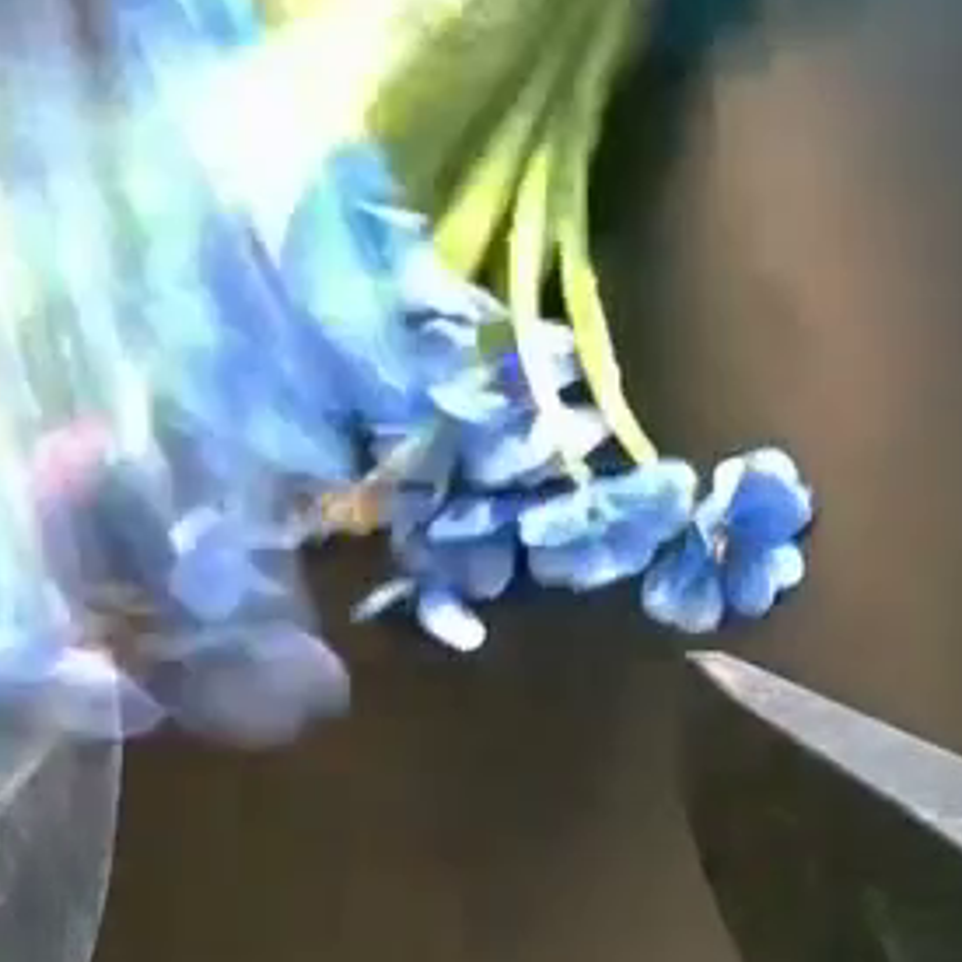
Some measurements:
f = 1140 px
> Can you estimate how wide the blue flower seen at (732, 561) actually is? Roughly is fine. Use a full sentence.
The estimated width of the blue flower seen at (732, 561) is 2 centimetres.
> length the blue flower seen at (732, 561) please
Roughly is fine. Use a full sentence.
The real-world length of the blue flower seen at (732, 561) comes to approximately 4 centimetres.
